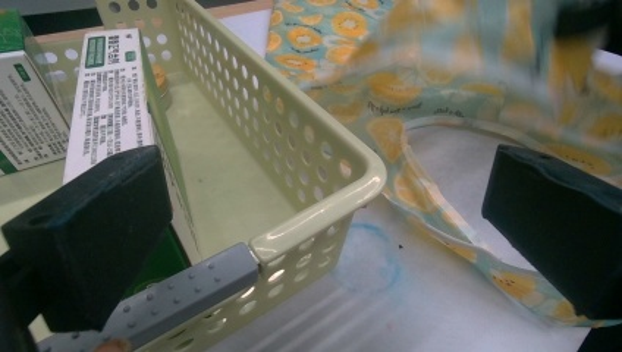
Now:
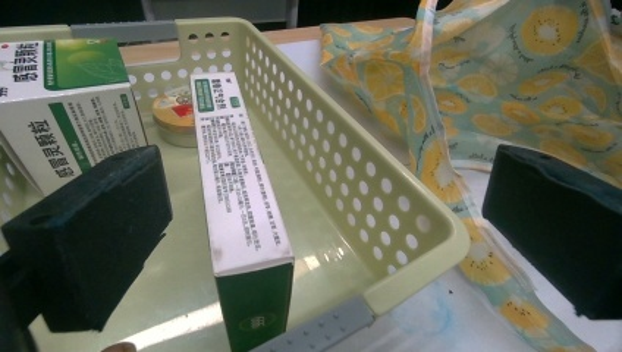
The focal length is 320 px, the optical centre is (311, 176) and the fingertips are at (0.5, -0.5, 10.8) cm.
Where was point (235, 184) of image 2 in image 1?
[108, 136]
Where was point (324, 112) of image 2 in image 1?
[247, 66]
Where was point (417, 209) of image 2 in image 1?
[338, 153]
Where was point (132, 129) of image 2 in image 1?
[41, 106]
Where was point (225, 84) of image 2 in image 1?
[123, 39]
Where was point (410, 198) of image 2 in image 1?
[331, 143]
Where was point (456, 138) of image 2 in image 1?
[421, 97]
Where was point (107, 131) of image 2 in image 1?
[9, 108]
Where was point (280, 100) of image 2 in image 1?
[213, 65]
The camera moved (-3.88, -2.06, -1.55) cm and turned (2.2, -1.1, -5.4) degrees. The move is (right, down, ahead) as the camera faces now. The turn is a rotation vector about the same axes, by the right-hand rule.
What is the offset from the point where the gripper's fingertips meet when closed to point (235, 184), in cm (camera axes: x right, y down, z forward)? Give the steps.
Same point in image 1: (108, 136)
Lens distortion: small
With the camera's turn undone = (108, 136) rotated by (-2.2, 1.1, 5.4) degrees = (122, 131)
Shift in x = 122 - 235 = -113 px
Pixels from centre = 122 - 311 = -189 px
Depth = (focal length * move right - pixels from centre * move ahead) / shift = (320 * (-3.88) - (-189) * (-1.55)) / (-113) = (-1241.6 - 292.95) / (-113) = -1534.55 / (-113) = 13.6 cm
Right of the camera = (x - centre x) * depth / focal length = (235 - 311) * 13.6 / 320 = -3.2 cm
Down from the camera = (y - centre y) * depth / focal length = (184 - 176) * 13.6 / 320 = 0.3 cm
Offset = (right, down, depth) - fingertips = (-3.2, 0.3, 13.6) - (0.5, -0.5, 10.8) = (-3.7, 0.8, 2.8) cm
Between the fingers? no
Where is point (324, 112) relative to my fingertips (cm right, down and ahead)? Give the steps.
Same point in image 1: (247, 66)
Lens distortion: small
With the camera's turn undone = (247, 66) rotated by (-2.2, 1.1, 5.4) degrees = (264, 75)
Shift in x = 264 - 324 = -60 px
Pixels from centre = 264 - 311 = -47 px
Depth = (focal length * move right - pixels from centre * move ahead) / shift = (320 * (-3.88) - (-47) * (-1.55)) / (-60) = (-1241.6 - 72.85) / (-60) = -1314.45 / (-60) = 21.9 cm
Right of the camera = (x - centre x) * depth / focal length = (324 - 311) * 21.9 / 320 = 0.9 cm
Down from the camera = (y - centre y) * depth / focal length = (112 - 176) * 21.9 / 320 = -4.4 cm
Offset = (right, down, depth) - fingertips = (0.9, -4.4, 21.9) - (0.5, -0.5, 10.8) = (0.4, -3.9, 11.1) cm
Between the fingers? no
